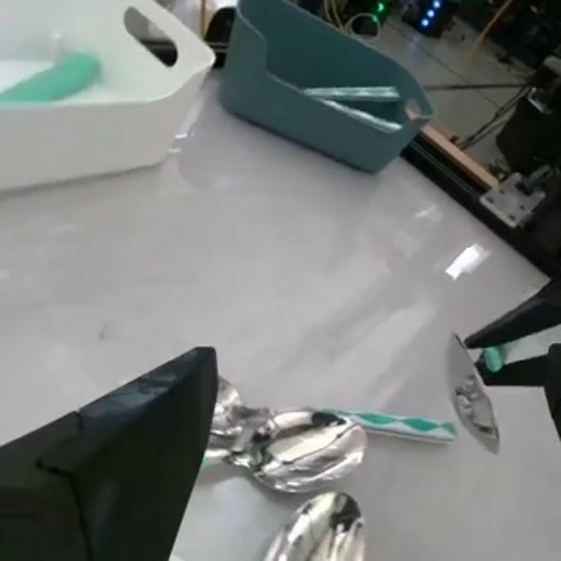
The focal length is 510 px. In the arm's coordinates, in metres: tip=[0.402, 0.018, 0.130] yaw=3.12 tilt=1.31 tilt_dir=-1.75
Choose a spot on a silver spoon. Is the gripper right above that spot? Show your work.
Silver spoon: at (320, 536)
Going straight down, the gripper lands: below the picture
Gap right in the picture: about 0.049 m
Gap up in the picture: about 0.024 m
Picture right, in the arm's axes = (cos(yaw), sin(yaw)) = (cos(3.12), sin(3.12)) = (-1.000, 0.022)
Picture up, in the arm's axes = (-sin(yaw), cos(yaw)) = (-0.022, -1.000)
Move = gap right * picture right + gap up * picture up = 0.049 * (-1.000, 0.022) + 0.024 * (-0.022, -1.000) = (-0.050, -0.023) m
Target = tip + move = (0.402, 0.018) + (-0.050, -0.023) = (0.352, -0.005) m
Distance to move = sqrt((-0.050)^2 + (-0.023)^2) = 0.055 m
Lined up (within 0.02 m)? 0.055 >= 0.02, so no
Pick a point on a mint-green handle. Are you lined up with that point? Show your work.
Mint-green handle: at (408, 427)
Going straight down, the gripper lands: below the picture
Gap right in the picture: about 0.105 m
Gap up in the picture: about 0.099 m
Picture right, in the arm's axes = (cos(yaw), sin(yaw)) = (cos(3.12), sin(3.12)) = (-1.000, 0.022)
Picture up, in the arm's axes = (-sin(yaw), cos(yaw)) = (-0.022, -1.000)
Move = gap right * picture right + gap up * picture up = 0.105 * (-1.000, 0.022) + 0.099 * (-0.022, -1.000) = (-0.107, -0.097) m
Target = tip + move = (0.402, 0.018) + (-0.107, -0.097) = (0.295, -0.079) m
Distance to move = sqrt((-0.107)^2 + (-0.097)^2) = 0.144 m
Lined up (within 0.02 m)? 0.144 >= 0.02, so no
